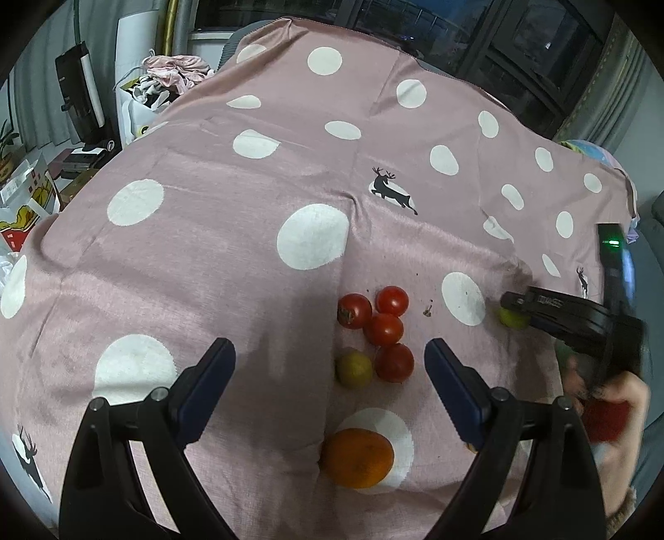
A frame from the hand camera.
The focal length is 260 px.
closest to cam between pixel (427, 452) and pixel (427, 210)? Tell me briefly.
Pixel (427, 452) is nearer the lens.
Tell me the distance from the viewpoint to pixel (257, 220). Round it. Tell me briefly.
Somewhere near 22 cm.
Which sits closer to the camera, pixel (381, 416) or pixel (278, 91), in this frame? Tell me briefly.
The nearer one is pixel (381, 416).
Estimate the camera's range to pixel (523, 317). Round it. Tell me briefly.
22 cm, roughly.
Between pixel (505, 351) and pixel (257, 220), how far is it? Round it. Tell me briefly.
Estimated: 29 cm.
